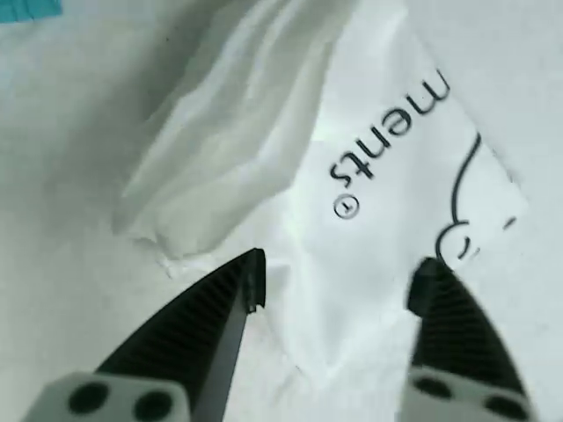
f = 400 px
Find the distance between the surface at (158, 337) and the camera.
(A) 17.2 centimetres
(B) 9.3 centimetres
B
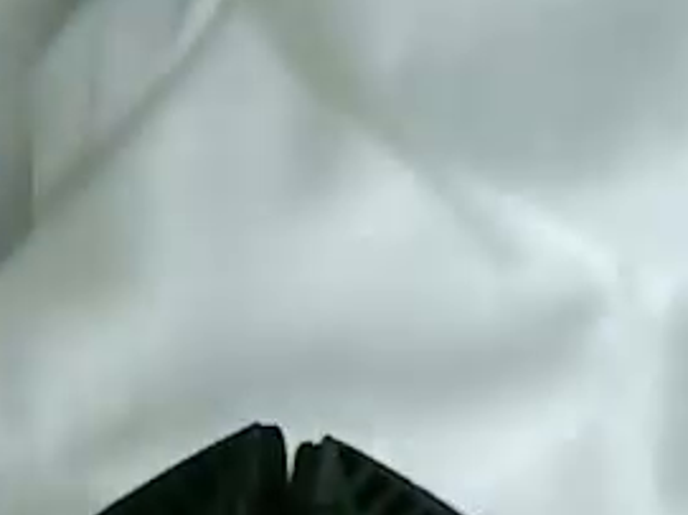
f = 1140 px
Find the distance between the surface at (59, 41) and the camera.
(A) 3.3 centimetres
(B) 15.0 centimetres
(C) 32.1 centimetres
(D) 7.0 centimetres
B
